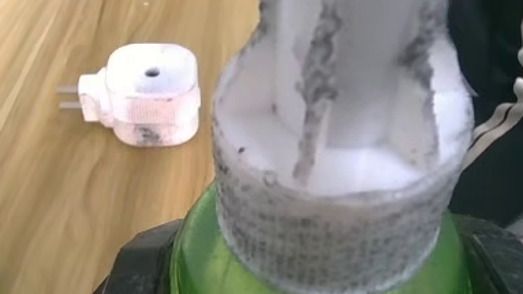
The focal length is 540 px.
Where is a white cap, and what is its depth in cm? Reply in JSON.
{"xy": [342, 74], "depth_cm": 5.1}
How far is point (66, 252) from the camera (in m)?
0.278
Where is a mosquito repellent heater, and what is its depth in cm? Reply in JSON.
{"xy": [146, 95], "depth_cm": 31.5}
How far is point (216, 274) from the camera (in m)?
0.065
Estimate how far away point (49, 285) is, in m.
0.264
